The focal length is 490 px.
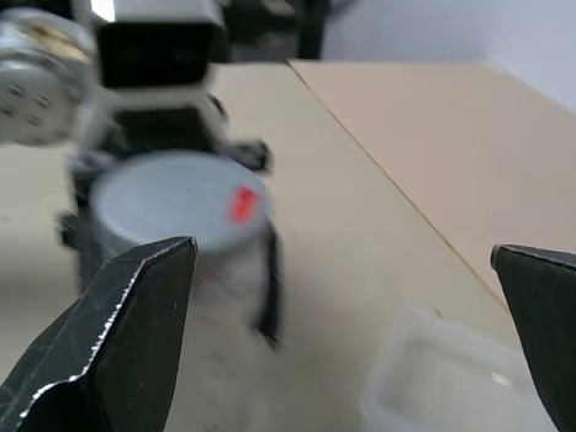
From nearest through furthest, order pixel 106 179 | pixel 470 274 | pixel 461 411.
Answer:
pixel 106 179, pixel 461 411, pixel 470 274

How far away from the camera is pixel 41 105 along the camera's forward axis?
243mm

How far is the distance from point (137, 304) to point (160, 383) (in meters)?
0.02

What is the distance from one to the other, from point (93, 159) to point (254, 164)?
0.07 m

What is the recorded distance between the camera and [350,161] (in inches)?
21.60

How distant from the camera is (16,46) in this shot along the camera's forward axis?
0.754 feet

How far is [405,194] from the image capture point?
0.50 metres

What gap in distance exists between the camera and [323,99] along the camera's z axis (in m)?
0.69

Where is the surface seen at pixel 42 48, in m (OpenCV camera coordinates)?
(-0.117, -0.080, 0.233)

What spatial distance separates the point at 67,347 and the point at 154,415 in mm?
22

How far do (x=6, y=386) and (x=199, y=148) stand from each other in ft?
0.46

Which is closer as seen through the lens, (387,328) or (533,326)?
(533,326)

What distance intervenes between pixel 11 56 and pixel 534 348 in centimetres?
24.6

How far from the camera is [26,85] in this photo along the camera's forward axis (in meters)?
0.23

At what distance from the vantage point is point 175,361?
91 millimetres

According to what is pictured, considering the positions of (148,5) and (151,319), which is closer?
(151,319)

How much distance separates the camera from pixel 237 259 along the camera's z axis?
136 mm

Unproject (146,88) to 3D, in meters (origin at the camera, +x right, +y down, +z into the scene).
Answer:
(-0.053, -0.047, 0.182)

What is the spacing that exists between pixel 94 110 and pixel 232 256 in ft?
0.33

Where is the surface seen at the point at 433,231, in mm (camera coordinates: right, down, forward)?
(137, 14, 457)

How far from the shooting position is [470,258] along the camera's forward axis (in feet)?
1.40

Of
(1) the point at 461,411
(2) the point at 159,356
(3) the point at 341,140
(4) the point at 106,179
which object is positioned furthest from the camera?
(3) the point at 341,140
